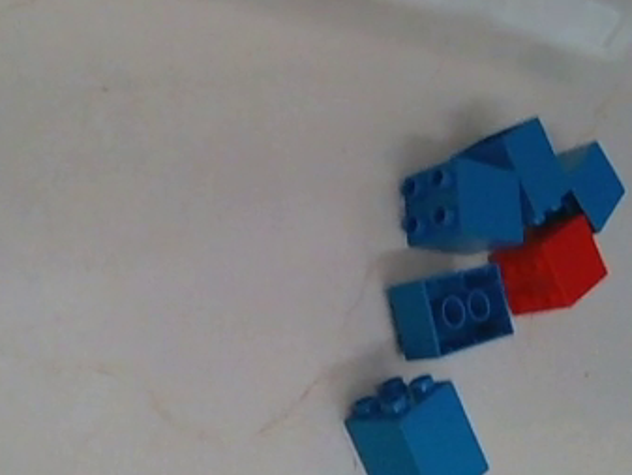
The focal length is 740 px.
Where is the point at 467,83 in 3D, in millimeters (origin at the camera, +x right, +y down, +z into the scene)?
(74, -75, 369)

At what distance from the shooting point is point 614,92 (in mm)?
453

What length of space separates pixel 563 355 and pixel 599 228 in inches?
2.60

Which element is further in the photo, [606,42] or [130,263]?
[606,42]

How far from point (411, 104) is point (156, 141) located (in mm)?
132

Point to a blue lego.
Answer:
(419, 444)

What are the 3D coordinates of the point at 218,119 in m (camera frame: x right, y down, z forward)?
(-0.037, -0.044, 0.277)

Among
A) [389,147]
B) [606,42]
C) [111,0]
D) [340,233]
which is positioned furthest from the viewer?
[606,42]

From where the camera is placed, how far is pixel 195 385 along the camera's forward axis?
0.248 metres

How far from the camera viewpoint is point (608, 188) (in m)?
0.370

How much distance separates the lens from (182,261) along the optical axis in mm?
255

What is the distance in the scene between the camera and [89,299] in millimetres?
232

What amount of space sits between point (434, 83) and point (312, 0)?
74 mm

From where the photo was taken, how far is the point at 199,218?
263 mm

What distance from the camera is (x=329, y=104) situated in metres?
0.312

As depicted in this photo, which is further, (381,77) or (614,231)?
(614,231)

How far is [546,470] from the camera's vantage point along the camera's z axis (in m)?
0.346

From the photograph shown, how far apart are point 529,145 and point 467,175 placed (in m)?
0.050
